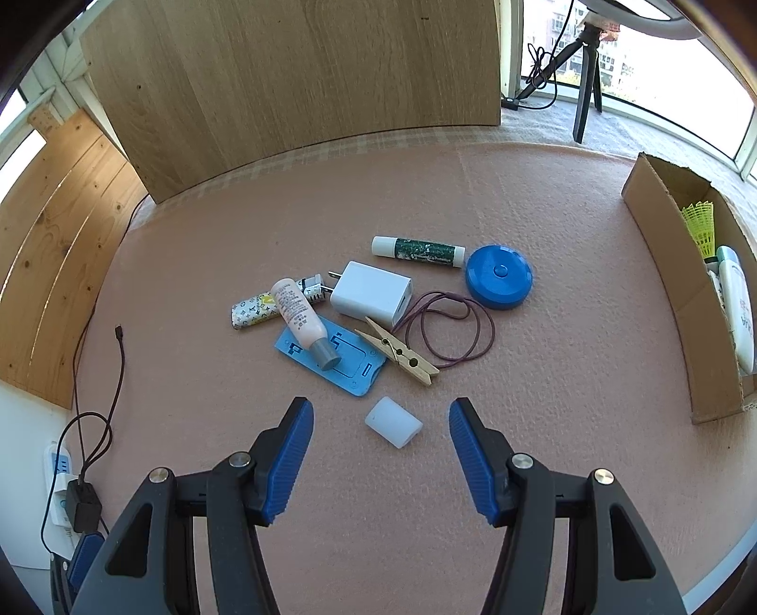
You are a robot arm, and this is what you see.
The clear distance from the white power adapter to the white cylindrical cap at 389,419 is 44mm.
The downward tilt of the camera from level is 62 degrees.
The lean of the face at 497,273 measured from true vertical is 89 degrees.
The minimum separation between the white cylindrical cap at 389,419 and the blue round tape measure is 87mm.
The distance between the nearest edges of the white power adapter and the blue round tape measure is 40mm.
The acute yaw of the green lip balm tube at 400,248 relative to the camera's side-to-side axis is 16 degrees.
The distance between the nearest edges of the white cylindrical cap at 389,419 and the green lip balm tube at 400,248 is 103mm.
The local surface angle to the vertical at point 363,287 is 88 degrees.
